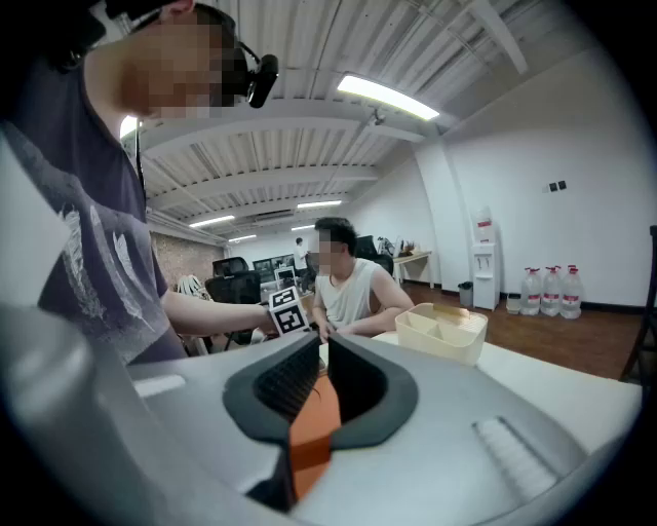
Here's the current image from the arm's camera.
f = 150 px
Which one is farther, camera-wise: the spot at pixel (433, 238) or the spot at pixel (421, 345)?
spot at pixel (433, 238)
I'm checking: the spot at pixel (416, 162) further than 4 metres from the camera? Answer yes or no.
no
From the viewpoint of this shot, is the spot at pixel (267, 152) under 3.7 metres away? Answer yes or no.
yes
